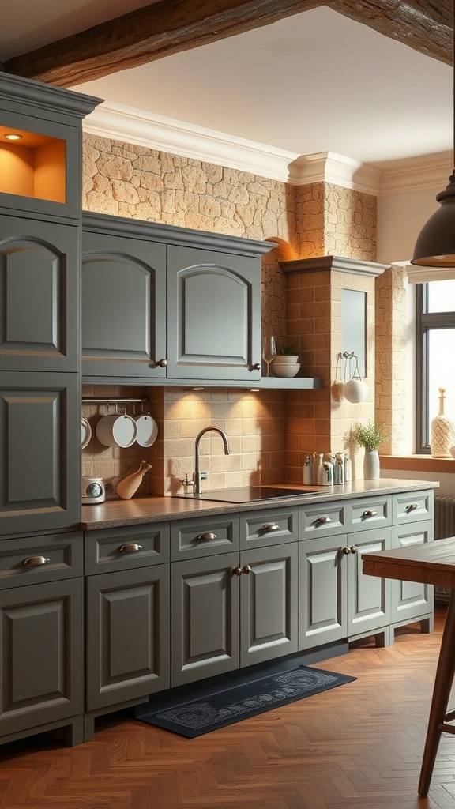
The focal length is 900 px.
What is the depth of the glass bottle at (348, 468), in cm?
579.7
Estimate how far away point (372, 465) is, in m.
5.945
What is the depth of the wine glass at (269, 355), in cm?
553.1
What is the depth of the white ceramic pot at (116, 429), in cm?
478.5
